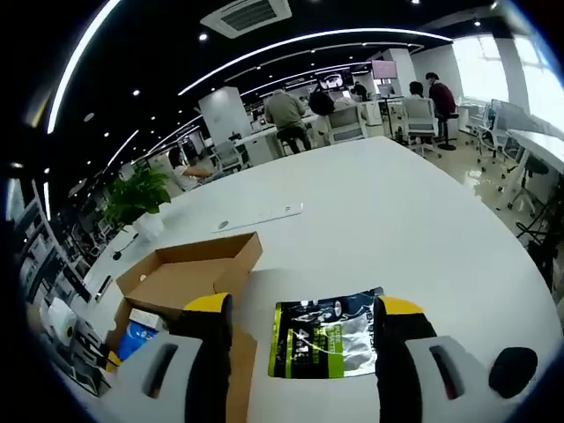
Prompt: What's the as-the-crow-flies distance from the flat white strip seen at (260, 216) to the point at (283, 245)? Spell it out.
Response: sixteen centimetres

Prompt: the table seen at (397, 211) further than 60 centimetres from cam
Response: no

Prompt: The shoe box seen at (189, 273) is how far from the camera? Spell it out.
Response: twenty-nine centimetres

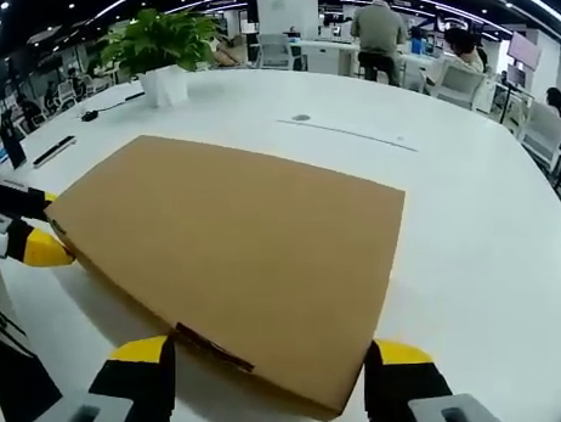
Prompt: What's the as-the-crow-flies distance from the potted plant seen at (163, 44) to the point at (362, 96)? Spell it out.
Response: fifty-nine centimetres

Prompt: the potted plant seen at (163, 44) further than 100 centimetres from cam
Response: no

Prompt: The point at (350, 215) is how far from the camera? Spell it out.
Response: fourteen centimetres

